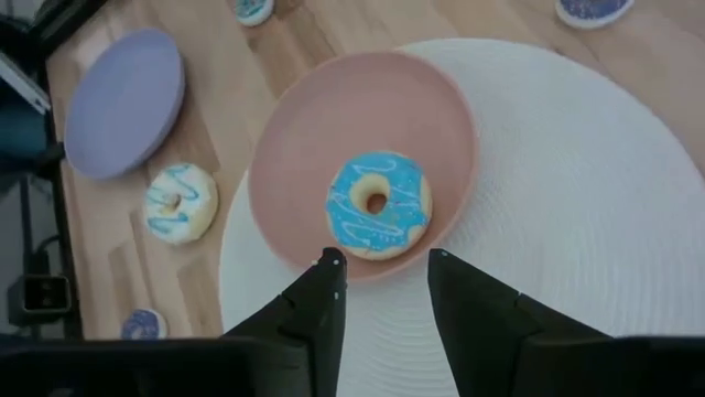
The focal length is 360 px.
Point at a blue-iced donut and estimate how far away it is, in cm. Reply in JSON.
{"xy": [376, 236], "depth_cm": 25.4}
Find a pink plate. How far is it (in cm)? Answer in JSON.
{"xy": [376, 103], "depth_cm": 31.4}
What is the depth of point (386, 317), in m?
0.269
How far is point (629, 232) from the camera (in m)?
0.226
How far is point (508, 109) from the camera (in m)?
0.275
